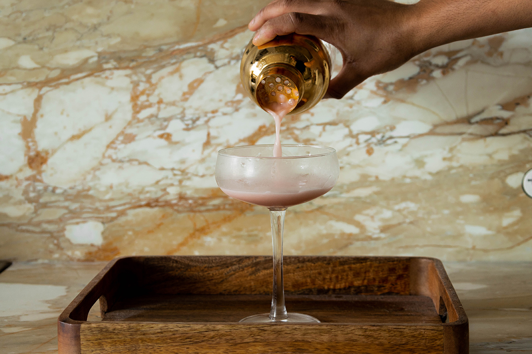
Which is physically bigger? the wooden tray or the glass foot the wooden tray
who is bigger, the glass stem or the coupe glass? the coupe glass
Please tell me how long the pink liquid at pixel (277, 197) is. Measure in cm. No need to be exact. about 10 cm
Tell me how wide the coupe glass is. Measure in cm. No need to be exact. about 10 cm
I want to know how far the gold cocktail shaker is from the camera. Measure in cm. No need to be exact. about 65 cm
Planning a pinch grasp on the gold cocktail shaker: how wide is it (cm)? No need to be exact. about 8 cm
which one is more distant the coupe glass or the wooden tray the wooden tray
